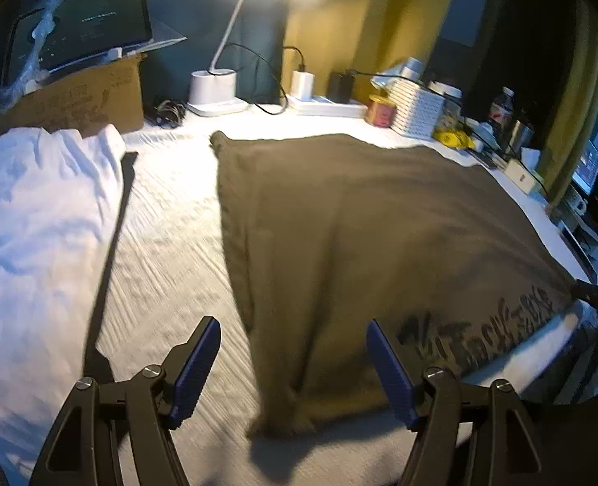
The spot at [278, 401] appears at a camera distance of 11.3 cm.
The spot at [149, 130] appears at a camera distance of 32.7 cm.
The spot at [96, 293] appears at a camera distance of 13.6 cm.
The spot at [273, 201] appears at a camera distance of 22.8 cm.
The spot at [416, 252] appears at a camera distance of 22.1 cm.
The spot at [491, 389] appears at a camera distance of 5.5 cm.
